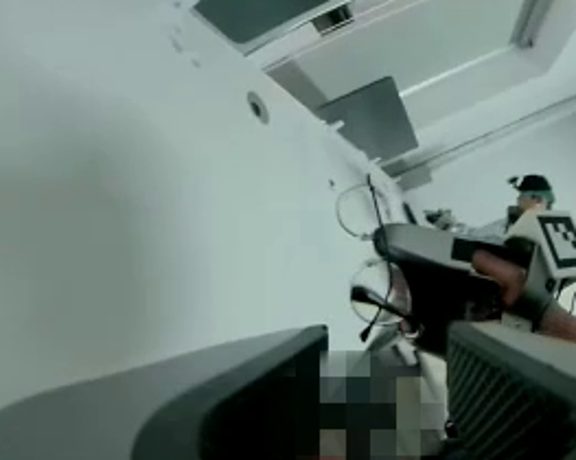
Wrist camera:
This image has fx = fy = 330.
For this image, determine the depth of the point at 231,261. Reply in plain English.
The distance between the lens and the point at 231,261 is 40.0cm.
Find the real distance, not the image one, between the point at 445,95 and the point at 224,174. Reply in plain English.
The point at 224,174 lies at a distance from the point at 445,95 of about 138.8cm.
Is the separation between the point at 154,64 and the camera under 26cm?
no
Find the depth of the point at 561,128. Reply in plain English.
The scene depth at the point at 561,128 is 207.5cm.
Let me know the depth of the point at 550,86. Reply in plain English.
The z-distance from the camera to the point at 550,86 is 140.8cm.
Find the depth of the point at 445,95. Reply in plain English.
Seen from the camera, the point at 445,95 lies at a depth of 139.5cm.
